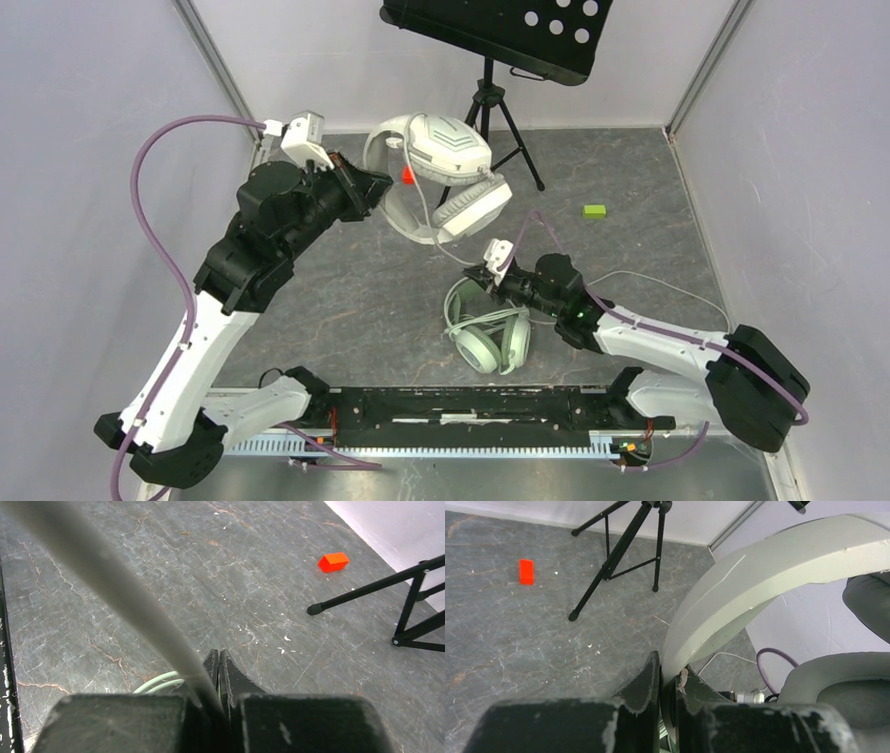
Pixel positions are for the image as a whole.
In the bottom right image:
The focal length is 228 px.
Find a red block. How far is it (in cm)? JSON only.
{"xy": [526, 571], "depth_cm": 49.5}
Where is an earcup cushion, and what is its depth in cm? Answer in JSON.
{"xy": [843, 684], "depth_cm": 17.0}
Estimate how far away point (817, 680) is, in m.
0.179
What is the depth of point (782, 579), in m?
0.072
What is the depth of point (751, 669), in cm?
81.3
